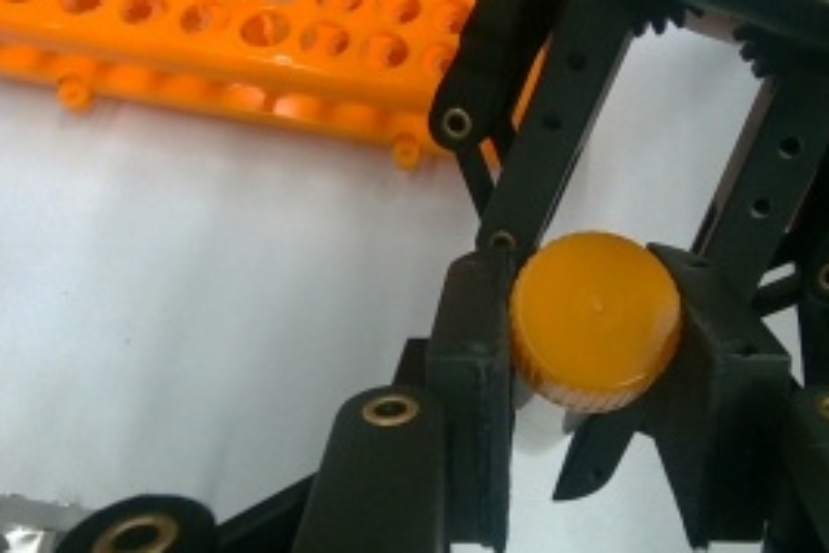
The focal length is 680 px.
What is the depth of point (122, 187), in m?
0.268
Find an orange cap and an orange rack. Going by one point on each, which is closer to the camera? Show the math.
Orange cap: pixel (594, 296), depth ≈ 9.0 cm
Orange rack: pixel (88, 4), depth ≈ 25.4 cm
Compare the depths: 9.0 < 25.4
Closer: orange cap
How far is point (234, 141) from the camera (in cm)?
28.2
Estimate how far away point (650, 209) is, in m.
0.290
